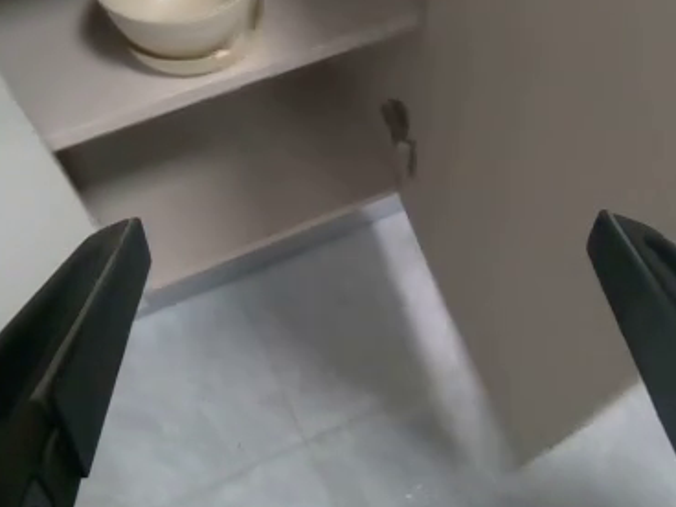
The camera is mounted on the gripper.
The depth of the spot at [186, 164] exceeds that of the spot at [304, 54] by 11.7 inches.
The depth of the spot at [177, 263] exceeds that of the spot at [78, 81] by 9.8 inches.
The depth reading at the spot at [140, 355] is 32.8 inches.
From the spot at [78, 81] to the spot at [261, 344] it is 17.5 inches.
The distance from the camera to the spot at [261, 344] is 33.6 inches.
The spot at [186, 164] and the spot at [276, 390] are 13.5 inches apart.
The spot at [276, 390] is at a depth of 32.6 inches.
